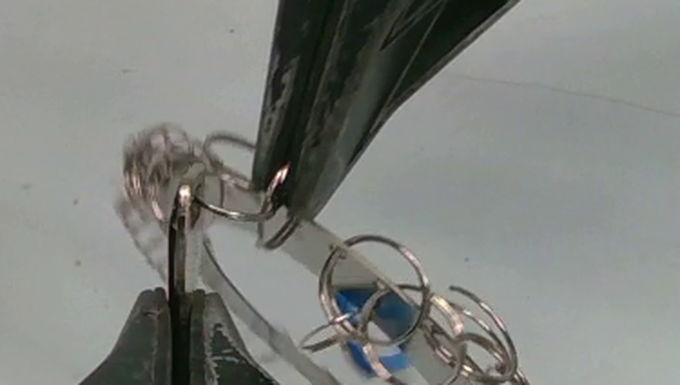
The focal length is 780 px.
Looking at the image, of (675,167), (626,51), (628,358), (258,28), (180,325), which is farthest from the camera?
(258,28)

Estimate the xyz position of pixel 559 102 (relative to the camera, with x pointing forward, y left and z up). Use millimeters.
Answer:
(450, -115, 48)

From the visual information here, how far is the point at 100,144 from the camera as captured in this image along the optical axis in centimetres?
54.3

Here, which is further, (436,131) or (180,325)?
(436,131)

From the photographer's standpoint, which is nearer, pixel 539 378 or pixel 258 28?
pixel 539 378

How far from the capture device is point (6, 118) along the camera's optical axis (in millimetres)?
583

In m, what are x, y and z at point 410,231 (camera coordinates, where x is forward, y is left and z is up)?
(0.448, -0.037, -0.022)

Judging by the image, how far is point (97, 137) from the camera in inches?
21.51

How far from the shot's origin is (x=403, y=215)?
452 millimetres

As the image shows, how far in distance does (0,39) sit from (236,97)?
246 millimetres

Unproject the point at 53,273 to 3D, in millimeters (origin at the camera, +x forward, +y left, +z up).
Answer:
(514, 197, -56)

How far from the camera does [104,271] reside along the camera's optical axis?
0.502 meters

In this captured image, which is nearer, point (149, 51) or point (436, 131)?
point (436, 131)

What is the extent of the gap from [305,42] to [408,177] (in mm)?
327

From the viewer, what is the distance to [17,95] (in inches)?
23.21

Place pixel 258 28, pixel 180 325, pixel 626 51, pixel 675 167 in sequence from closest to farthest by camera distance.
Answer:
pixel 180 325
pixel 675 167
pixel 626 51
pixel 258 28

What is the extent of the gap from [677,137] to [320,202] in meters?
0.319

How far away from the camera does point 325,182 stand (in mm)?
151

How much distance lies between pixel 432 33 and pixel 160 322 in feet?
0.270

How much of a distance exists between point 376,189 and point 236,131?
0.106 metres

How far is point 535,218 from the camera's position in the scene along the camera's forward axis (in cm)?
42.9

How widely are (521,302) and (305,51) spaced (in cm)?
30.6

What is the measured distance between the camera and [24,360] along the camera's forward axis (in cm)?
49.4
